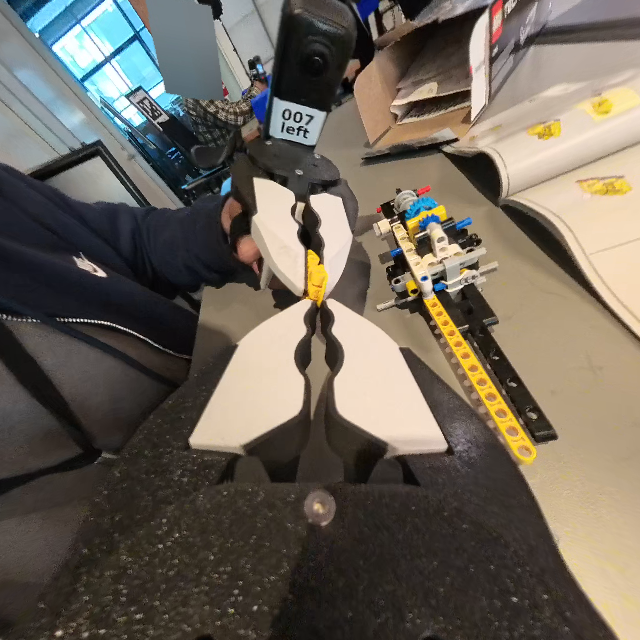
The distance from the camera to the spot at pixel (476, 441) is 66 mm.
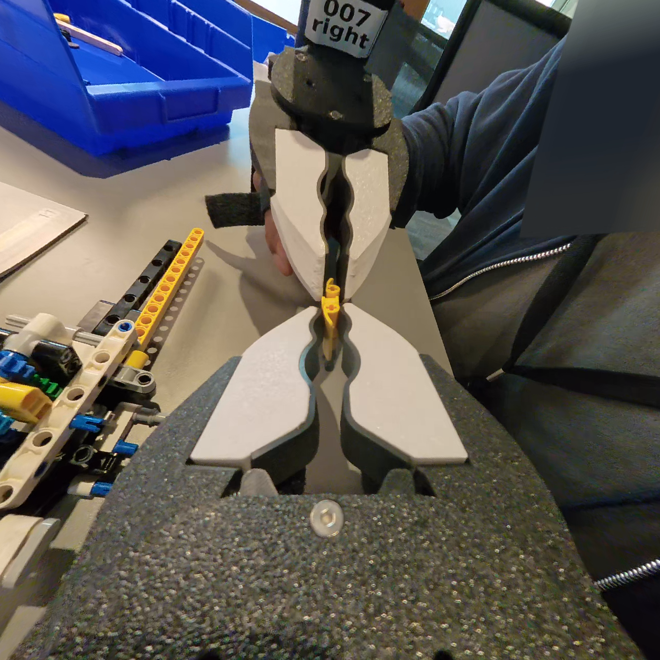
The distance from the camera to the spot at pixel (2, 357) is 86 mm.
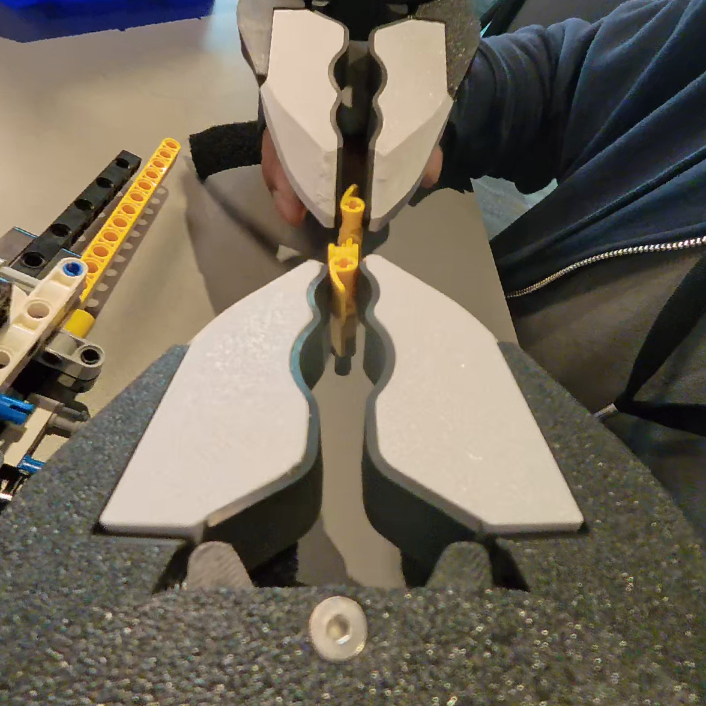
The distance from the camera to the spot at pixel (232, 260) is 217 mm.
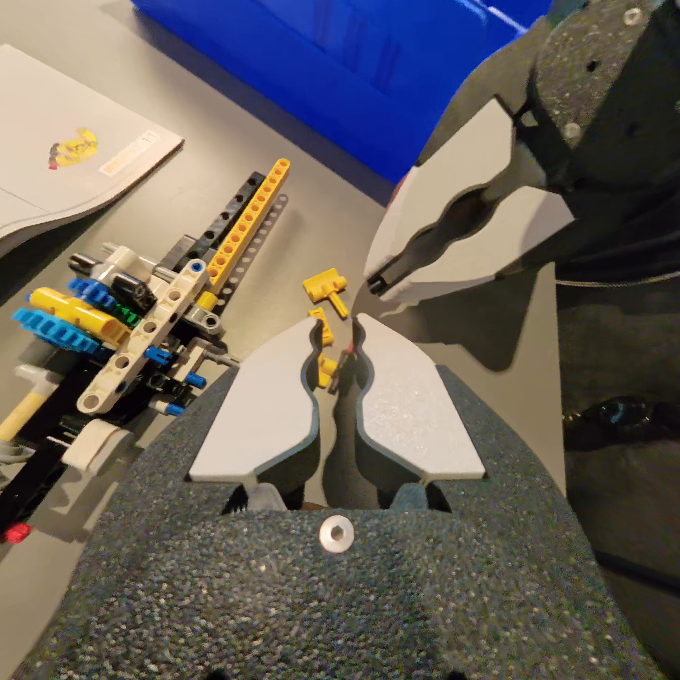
The distance from the camera to the spot at pixel (371, 179) is 224 mm.
